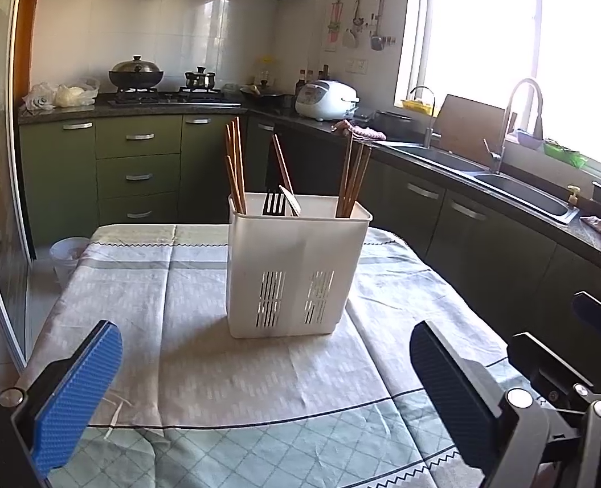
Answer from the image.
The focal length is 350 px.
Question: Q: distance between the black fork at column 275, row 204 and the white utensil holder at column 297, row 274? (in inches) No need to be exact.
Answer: 3 in.

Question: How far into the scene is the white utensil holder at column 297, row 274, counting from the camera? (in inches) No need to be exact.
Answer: 14 in.

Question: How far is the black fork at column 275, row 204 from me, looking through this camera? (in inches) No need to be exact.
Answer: 15 in.

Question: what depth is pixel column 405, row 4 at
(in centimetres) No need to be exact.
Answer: 154 cm.

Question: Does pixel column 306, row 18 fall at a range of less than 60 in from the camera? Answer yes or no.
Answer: No.

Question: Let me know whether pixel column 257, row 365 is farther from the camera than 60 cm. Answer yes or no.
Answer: No.

